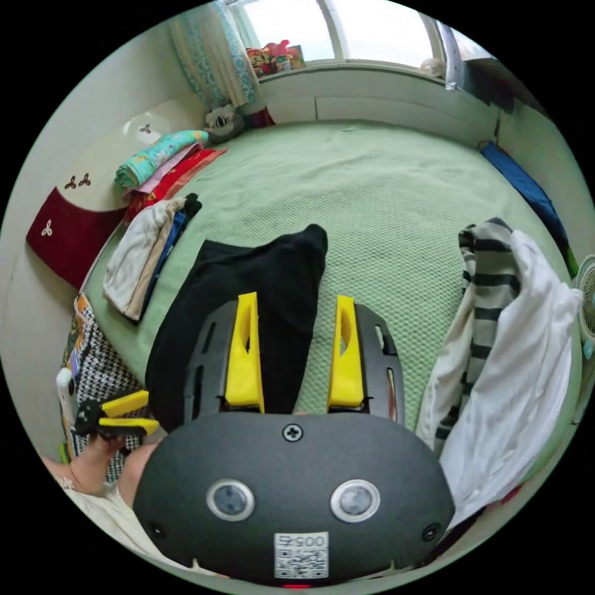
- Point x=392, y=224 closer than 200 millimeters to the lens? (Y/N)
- N
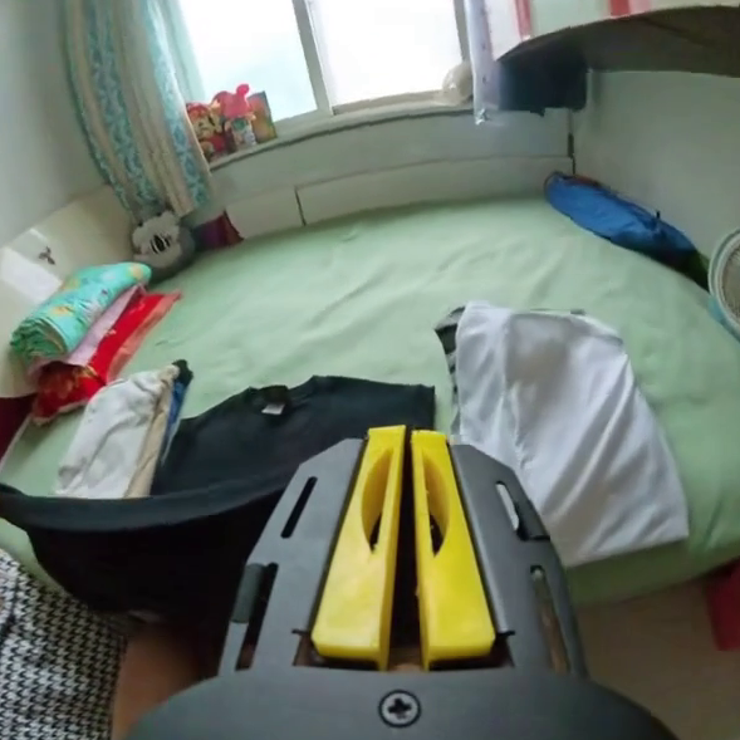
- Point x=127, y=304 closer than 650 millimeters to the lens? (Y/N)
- N
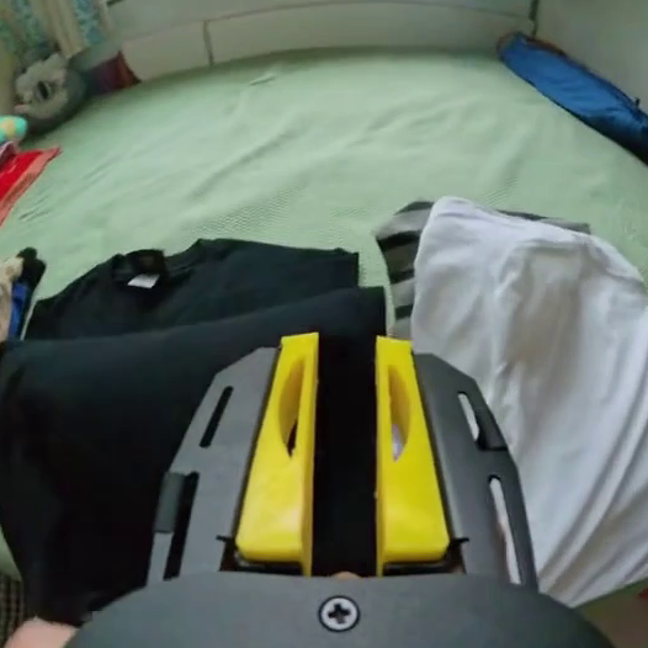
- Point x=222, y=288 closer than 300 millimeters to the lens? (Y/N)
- N
